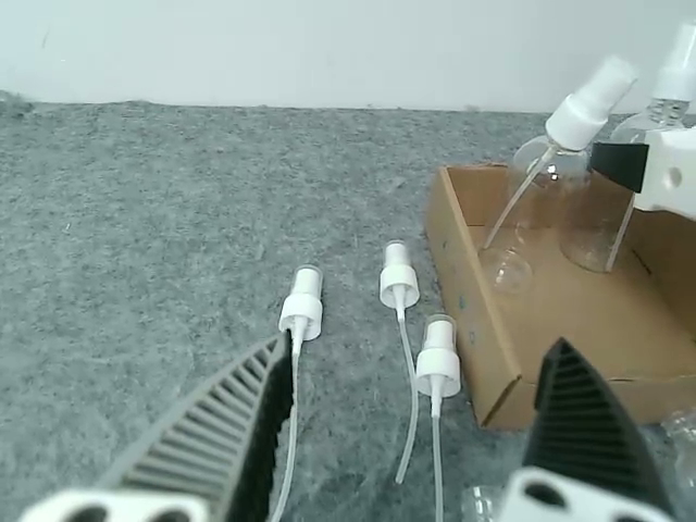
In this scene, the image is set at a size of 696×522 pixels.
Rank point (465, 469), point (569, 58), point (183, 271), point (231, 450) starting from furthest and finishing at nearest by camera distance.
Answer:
point (569, 58)
point (183, 271)
point (465, 469)
point (231, 450)

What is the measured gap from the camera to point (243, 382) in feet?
0.34

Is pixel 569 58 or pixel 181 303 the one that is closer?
pixel 181 303

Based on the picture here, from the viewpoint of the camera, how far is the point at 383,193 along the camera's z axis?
0.44m

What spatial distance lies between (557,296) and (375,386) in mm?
164

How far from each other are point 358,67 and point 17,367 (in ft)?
1.38

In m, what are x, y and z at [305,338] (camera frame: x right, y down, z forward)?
(-0.028, 0.048, 0.320)

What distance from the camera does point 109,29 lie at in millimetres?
485

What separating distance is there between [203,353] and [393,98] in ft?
1.25

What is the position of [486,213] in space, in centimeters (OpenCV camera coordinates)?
(11.2, -4.2, 39.4)

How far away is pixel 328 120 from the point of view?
1.688 ft

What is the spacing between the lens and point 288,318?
0.32 m

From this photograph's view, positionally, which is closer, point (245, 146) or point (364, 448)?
point (364, 448)

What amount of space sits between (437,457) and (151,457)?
8.45 inches

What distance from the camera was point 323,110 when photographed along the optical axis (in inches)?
20.79

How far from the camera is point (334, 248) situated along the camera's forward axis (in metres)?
0.39

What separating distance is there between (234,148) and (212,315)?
0.652 ft

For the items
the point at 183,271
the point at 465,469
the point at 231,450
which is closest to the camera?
the point at 231,450

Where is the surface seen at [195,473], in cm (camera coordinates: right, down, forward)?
(-2.5, 3.4, 8.1)

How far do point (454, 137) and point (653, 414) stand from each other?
331 millimetres

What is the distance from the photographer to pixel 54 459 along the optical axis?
0.26 meters

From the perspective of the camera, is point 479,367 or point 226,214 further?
point 226,214

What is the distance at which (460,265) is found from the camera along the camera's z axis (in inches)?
12.27
